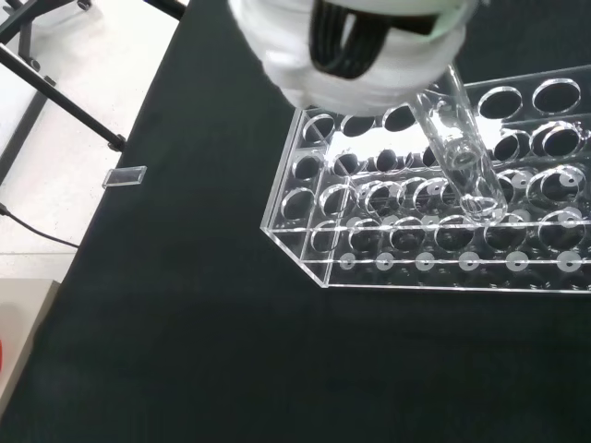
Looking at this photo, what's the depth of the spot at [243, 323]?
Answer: 35.6cm
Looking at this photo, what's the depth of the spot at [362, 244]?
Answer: 32.8cm
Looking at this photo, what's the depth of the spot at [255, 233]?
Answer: 38.9cm
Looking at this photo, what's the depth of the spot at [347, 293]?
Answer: 33.0cm
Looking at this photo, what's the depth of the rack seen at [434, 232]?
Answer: 31.3cm
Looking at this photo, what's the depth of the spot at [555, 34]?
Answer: 35.4cm
